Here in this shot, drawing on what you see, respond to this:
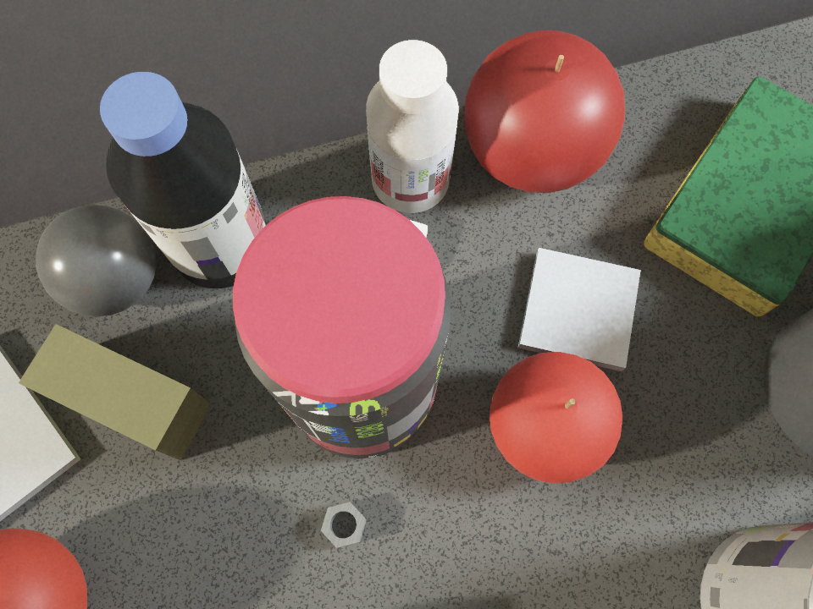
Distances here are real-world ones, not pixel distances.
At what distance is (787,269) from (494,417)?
17.2 cm

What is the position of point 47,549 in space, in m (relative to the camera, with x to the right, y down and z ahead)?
(-0.157, 0.107, 0.332)

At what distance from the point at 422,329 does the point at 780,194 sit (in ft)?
0.84

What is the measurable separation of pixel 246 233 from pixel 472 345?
0.13 m

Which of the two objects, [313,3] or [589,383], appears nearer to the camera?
[589,383]

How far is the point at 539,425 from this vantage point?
33.7cm

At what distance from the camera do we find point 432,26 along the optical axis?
2.545ft

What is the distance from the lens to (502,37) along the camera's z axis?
32.66 inches

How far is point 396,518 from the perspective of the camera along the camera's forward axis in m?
0.38

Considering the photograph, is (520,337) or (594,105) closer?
(594,105)

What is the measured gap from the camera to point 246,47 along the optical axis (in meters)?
0.72

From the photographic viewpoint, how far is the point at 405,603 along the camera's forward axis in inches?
14.37

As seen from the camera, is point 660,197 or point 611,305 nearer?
point 611,305

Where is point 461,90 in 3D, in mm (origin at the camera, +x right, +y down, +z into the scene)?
(65, -255, 905)

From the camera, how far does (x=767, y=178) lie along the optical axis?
404 millimetres

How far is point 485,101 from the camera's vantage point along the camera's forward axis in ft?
1.24

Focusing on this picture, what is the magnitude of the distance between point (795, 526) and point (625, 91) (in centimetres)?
25.9
